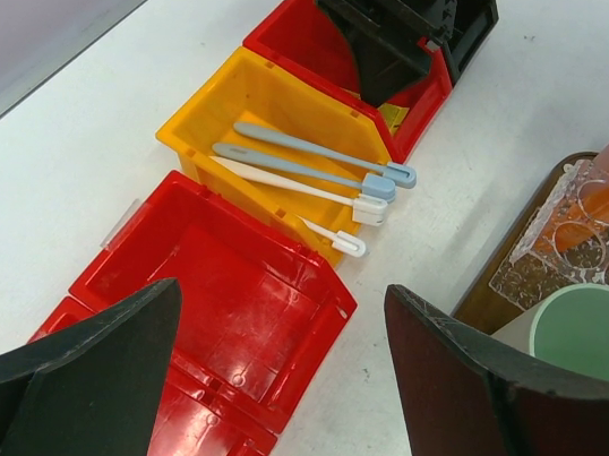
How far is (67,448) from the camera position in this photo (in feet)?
0.253

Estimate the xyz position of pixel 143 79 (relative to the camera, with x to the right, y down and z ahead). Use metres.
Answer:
(-0.172, -0.158, 0.474)

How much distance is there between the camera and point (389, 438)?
0.360 meters

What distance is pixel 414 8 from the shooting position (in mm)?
311

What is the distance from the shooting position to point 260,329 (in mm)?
382

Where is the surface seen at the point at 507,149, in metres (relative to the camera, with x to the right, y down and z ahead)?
(0.217, -0.083, 0.479)

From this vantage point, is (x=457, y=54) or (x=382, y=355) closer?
(x=382, y=355)

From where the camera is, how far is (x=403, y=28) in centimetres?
32.8

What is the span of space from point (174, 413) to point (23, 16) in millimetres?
419

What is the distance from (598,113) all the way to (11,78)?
2.125ft

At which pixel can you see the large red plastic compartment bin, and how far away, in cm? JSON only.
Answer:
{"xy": [219, 293], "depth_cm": 39.1}

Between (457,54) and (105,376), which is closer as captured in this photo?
(105,376)

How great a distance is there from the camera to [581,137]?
494mm

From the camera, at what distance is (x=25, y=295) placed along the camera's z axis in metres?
0.377

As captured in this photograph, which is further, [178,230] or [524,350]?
[178,230]

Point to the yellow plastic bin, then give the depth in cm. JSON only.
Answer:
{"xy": [190, 123], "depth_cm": 38.3}

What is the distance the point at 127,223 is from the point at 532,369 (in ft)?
0.999

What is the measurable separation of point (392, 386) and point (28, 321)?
31.5 centimetres

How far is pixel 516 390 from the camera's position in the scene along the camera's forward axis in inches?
2.46
